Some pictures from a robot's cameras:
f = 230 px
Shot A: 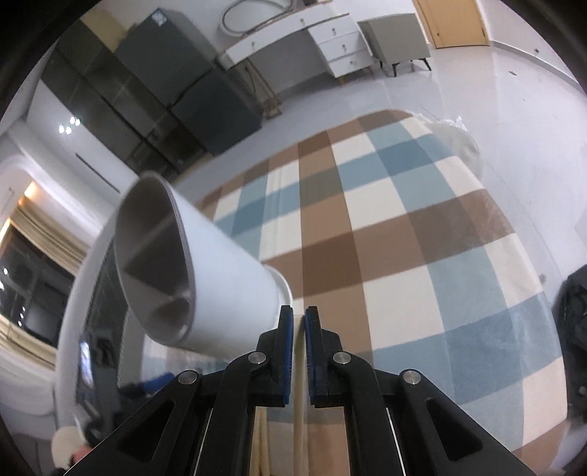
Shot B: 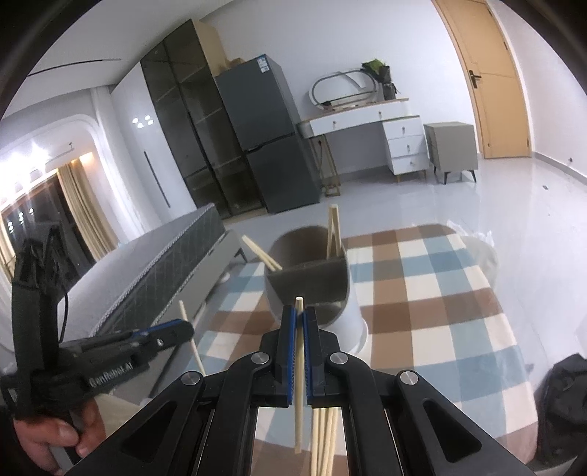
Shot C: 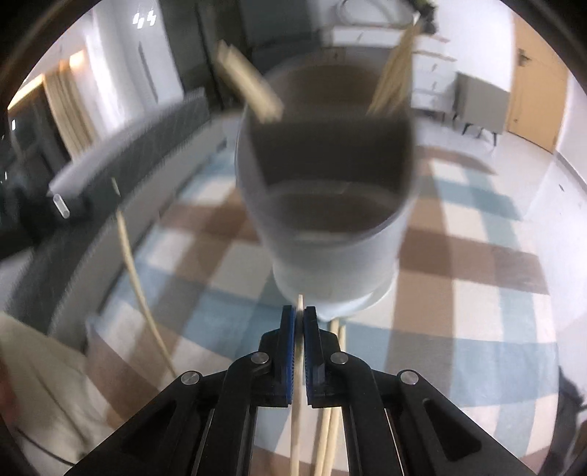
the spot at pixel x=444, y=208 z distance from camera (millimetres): 259
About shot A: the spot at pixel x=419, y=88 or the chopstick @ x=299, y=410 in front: chopstick @ x=299, y=410
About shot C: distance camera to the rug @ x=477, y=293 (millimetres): 182
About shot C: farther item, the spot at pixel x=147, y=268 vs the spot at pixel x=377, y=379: spot at pixel x=147, y=268
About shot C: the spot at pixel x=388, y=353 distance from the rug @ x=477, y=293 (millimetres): 121
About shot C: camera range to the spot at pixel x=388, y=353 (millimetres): 167
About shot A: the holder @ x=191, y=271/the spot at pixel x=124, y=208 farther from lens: spot at pixel x=124, y=208
